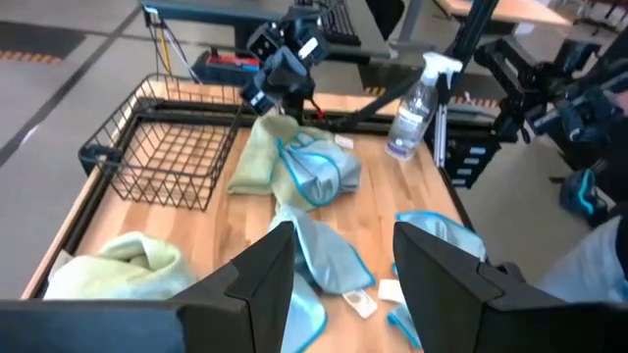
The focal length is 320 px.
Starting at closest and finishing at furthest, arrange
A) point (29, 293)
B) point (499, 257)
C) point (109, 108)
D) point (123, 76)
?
point (29, 293) → point (499, 257) → point (109, 108) → point (123, 76)

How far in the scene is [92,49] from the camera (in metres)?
2.591

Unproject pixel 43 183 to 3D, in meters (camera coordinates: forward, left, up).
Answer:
(1.628, 1.413, -0.020)

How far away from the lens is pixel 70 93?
2167 mm

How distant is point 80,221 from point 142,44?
108.95 inches

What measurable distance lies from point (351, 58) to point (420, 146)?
425 mm

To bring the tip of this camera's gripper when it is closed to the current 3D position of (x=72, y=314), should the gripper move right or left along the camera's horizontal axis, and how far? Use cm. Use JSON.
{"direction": "left", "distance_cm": 3.7}

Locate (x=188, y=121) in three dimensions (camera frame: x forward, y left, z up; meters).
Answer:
(0.770, 0.310, 0.143)

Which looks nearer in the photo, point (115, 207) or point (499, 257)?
point (115, 207)

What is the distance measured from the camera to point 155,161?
677 mm

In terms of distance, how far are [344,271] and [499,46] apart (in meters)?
0.850

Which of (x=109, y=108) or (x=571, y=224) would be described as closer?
(x=571, y=224)

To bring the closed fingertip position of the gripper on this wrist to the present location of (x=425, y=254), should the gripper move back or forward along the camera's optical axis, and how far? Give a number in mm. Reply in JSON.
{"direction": "back", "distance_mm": 28}

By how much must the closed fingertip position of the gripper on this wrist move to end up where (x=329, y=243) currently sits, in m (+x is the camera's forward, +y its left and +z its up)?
(0.480, -0.013, -0.099)

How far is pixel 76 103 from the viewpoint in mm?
2102

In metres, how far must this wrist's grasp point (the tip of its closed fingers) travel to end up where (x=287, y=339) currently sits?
0.426

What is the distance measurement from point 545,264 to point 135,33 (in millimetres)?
3569

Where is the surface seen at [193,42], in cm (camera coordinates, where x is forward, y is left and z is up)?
(267.2, 103.9, 116.2)

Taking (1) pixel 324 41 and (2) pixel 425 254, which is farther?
(1) pixel 324 41

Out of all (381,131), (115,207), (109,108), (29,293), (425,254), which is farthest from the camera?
(109,108)

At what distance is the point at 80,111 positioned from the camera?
2.055 metres

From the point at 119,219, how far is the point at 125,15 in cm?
340.4

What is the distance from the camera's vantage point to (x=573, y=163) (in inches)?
89.37

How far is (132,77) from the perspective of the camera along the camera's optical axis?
2396 millimetres

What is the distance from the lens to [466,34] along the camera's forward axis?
65.2cm

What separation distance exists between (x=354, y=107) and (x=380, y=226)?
0.391 metres

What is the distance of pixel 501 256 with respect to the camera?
1.653 meters
